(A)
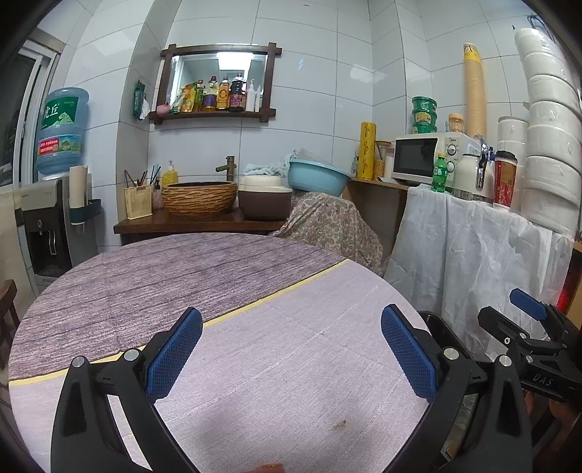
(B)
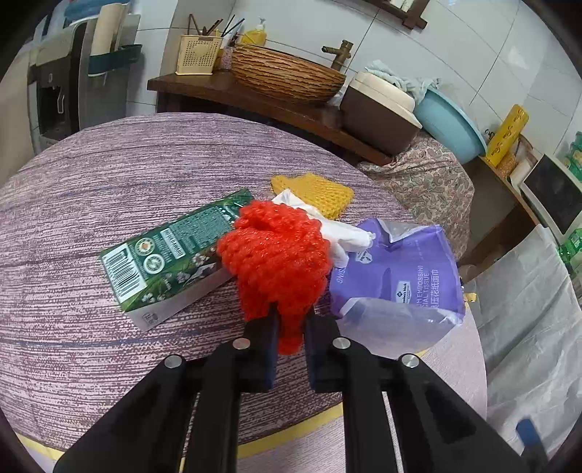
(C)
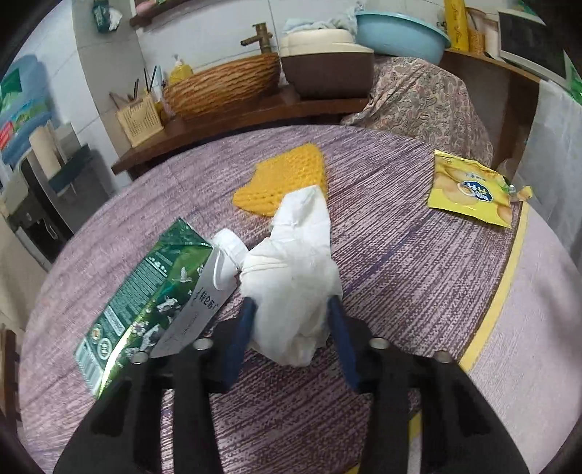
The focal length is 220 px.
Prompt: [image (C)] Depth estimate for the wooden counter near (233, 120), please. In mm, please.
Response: The depth is 496 millimetres.

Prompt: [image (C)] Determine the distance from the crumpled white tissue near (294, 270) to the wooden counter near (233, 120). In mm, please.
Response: Best guess: 527 millimetres.

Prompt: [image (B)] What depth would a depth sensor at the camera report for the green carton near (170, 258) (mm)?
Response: Looks like 112 millimetres.

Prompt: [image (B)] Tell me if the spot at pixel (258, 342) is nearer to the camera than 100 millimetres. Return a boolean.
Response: True

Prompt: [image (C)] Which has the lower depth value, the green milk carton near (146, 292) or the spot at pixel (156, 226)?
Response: Pretty sure it's the green milk carton near (146, 292).

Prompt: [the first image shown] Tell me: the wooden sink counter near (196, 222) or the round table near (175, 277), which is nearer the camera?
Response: the round table

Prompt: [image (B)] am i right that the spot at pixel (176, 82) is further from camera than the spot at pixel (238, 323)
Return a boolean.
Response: True

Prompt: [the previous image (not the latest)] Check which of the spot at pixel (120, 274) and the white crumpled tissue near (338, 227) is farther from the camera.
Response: The white crumpled tissue near (338, 227) lies farther out.

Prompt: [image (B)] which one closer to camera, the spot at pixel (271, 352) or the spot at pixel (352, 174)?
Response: the spot at pixel (271, 352)

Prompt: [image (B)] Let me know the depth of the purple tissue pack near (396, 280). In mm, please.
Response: The camera is 151 millimetres from the purple tissue pack near (396, 280).

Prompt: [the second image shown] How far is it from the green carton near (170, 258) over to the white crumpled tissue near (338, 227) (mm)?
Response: About 105 millimetres, straight-line.

